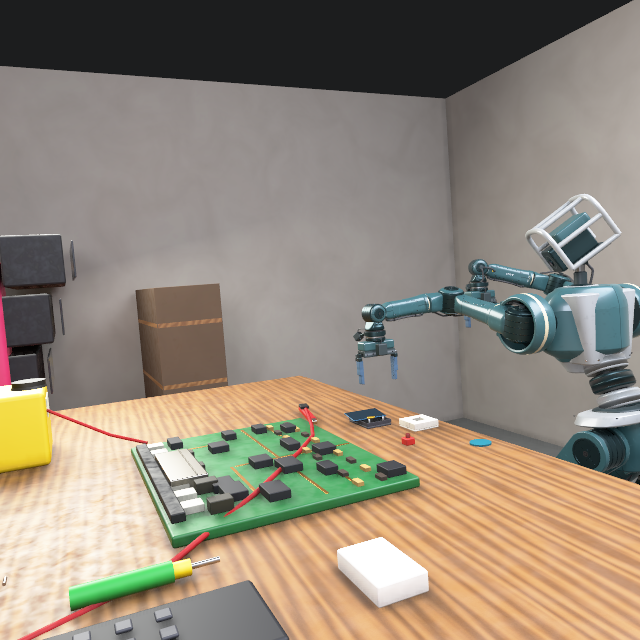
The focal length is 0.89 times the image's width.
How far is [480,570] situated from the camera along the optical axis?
933mm

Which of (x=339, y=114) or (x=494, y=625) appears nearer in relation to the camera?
(x=494, y=625)

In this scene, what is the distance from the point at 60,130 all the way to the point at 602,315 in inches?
126.39

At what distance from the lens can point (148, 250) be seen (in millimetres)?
3709

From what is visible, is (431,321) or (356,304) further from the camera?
(431,321)

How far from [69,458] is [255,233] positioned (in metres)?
2.481

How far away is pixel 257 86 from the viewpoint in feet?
13.021

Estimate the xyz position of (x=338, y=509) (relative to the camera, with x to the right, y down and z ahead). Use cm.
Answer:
(3.9, 40.3, 122.2)

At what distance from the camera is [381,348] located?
179.9 cm

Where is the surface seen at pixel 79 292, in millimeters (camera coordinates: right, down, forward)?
(-1485, -170, 3549)

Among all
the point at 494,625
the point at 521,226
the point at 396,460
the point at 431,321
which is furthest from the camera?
the point at 431,321

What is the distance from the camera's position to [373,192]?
4.368 meters

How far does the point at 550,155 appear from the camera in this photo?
12.131 feet

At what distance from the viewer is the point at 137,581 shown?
92.9 centimetres

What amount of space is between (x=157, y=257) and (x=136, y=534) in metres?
2.783

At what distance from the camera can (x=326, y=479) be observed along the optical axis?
4.390 feet

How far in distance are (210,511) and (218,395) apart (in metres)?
1.453

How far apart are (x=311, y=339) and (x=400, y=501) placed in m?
2.978

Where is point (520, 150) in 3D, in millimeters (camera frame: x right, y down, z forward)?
(1370, -1158, 3928)

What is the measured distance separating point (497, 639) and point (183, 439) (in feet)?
4.024

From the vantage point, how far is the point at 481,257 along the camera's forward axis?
4.393 meters

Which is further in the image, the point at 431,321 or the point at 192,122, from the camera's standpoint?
the point at 431,321

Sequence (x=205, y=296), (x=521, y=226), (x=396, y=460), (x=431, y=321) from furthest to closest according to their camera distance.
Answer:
(x=431, y=321) → (x=521, y=226) → (x=205, y=296) → (x=396, y=460)
